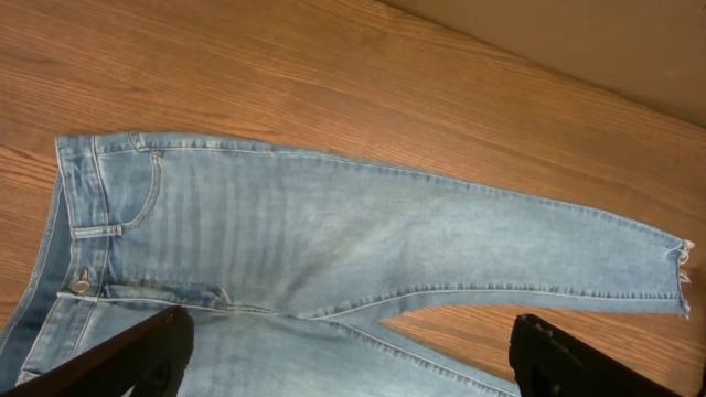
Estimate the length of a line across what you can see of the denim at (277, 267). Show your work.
Physical size: about 91.0 cm
Edge pixels: (38, 260), (678, 279)
Apparent size = sqrt((678 - 38)^2 + (279 - 260)^2) = 640 px
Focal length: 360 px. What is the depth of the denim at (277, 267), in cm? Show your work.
Distance = focal length * physical size / apparent size = 360 * 91.0 / 640 = 51.2 cm
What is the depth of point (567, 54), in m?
0.549
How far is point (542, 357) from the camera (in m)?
0.080
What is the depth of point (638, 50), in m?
0.497
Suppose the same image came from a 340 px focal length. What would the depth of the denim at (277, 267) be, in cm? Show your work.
Distance = focal length * physical size / apparent size = 340 * 91.0 / 640 = 48.3 cm
